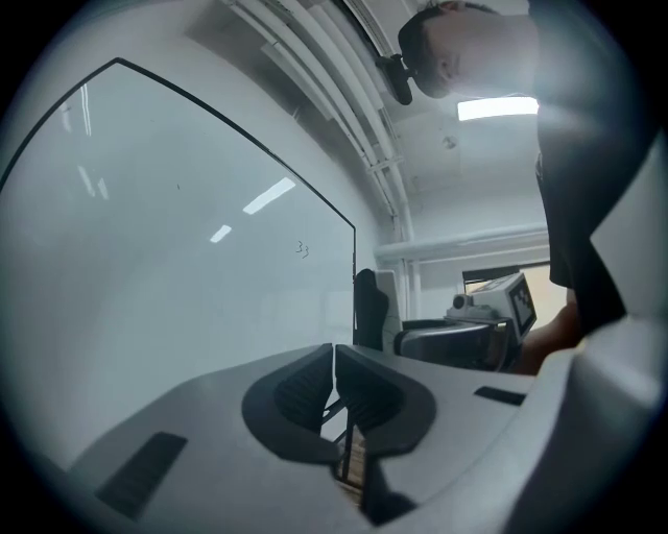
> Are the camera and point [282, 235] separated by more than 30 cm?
Yes.
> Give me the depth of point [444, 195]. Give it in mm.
2210 mm.
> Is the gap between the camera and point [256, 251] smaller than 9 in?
No.
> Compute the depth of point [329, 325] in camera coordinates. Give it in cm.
61.5 cm.
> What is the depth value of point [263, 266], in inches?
15.7 in.
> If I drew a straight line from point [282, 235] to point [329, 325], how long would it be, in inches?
15.5 in.
